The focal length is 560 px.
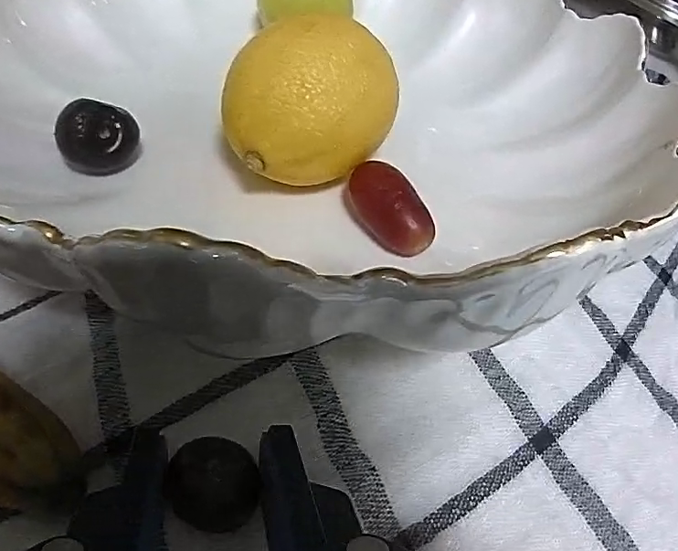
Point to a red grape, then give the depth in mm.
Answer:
(390, 206), 166 mm

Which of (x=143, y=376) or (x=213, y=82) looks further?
(x=213, y=82)

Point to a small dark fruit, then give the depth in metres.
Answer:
[215,480], 0.112 metres

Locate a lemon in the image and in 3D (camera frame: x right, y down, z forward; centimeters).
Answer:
[309,101], at (-0.7, -4.9, 15.5)

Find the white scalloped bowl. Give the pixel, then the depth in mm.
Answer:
(111, 270), 81 mm

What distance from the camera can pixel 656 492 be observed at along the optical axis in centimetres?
13.7

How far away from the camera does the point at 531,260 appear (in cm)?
8.2

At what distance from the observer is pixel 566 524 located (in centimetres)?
12.8

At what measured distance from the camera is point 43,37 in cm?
20.9

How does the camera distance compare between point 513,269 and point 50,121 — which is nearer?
point 513,269

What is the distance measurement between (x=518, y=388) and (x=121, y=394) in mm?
110

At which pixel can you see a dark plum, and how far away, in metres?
(99, 133), 0.169 metres

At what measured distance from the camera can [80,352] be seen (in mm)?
140

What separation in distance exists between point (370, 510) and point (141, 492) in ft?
0.19

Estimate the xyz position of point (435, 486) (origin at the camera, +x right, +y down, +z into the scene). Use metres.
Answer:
(0.025, 0.051, 0.131)

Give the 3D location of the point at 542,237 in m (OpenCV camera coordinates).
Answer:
(0.067, -0.012, 0.175)

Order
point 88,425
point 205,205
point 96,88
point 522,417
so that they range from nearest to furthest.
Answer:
point 88,425
point 522,417
point 205,205
point 96,88

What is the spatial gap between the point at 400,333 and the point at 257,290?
3.5 cm

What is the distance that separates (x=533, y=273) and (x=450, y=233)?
0.321 feet

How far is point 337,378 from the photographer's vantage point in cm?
14.8

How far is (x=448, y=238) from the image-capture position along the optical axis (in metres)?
0.18

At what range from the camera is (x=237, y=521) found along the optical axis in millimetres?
114
